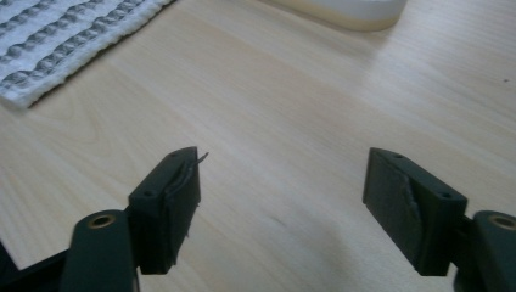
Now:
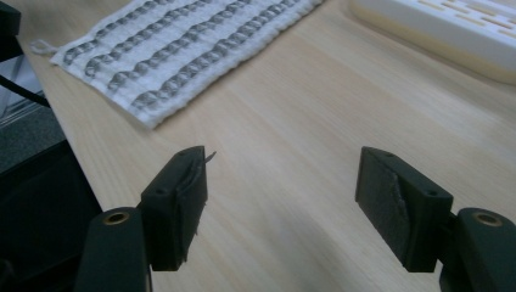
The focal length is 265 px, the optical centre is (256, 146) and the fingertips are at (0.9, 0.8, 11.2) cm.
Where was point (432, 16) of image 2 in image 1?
out of view
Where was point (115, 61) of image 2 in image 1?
out of view
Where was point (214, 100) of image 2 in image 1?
[94, 74]
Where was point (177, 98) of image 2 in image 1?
[52, 75]
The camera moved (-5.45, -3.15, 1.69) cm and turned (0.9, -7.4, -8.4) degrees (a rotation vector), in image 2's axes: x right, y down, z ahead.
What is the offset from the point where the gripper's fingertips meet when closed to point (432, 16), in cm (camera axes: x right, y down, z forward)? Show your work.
Same point in image 1: out of view, so can't triangulate
Depth by eye ≈ 19.0 cm
Right of the camera ≈ 12.7 cm
Down from the camera ≈ -9.5 cm
From the fingertips = (right, down, depth) - fingertips = (12.7, -9.5, 19.0) - (0.9, 0.8, 11.2) = (11.8, -10.3, 7.8) cm
Is that point where the fingertips would close? no
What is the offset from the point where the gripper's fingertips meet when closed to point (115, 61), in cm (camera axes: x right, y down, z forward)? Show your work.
Same point in image 1: out of view, so can't triangulate
Depth by eye ≈ 21.4 cm
Right of the camera ≈ -11.6 cm
Down from the camera ≈ -7.0 cm
From the fingertips = (right, down, depth) - fingertips = (-11.6, -7.0, 21.4) - (0.9, 0.8, 11.2) = (-12.5, -7.8, 10.2) cm
Is that point where the fingertips would close? no
